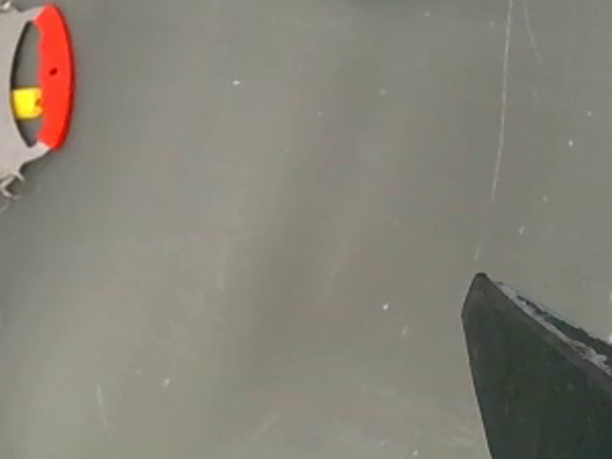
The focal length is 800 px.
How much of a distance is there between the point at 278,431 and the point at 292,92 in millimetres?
192

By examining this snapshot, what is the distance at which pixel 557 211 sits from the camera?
0.392 metres

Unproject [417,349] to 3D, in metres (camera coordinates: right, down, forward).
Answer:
(0.055, 0.060, 0.410)

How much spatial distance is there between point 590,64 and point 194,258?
243mm

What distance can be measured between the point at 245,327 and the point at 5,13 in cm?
33.5

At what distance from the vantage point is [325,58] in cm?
46.5

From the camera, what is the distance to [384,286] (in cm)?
42.4

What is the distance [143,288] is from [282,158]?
4.72 inches

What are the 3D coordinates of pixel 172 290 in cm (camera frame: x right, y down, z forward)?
(-8.1, 3.7, 48.3)

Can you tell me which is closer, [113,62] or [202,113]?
[202,113]

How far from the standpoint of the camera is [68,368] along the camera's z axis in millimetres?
508

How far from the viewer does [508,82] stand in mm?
414

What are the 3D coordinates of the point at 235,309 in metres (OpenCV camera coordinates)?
(-0.041, 0.045, 0.461)

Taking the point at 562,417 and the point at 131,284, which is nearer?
the point at 562,417

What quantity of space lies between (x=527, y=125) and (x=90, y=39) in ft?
1.029

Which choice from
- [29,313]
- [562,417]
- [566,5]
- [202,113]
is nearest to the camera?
[562,417]

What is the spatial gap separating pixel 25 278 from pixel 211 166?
0.529 ft

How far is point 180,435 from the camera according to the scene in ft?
1.515

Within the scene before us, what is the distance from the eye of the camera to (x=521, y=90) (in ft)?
1.347

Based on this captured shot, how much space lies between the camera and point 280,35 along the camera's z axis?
48.2cm

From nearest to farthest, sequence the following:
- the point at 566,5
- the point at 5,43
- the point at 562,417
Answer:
the point at 562,417 → the point at 566,5 → the point at 5,43

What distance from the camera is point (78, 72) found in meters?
0.555

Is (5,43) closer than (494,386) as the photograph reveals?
No
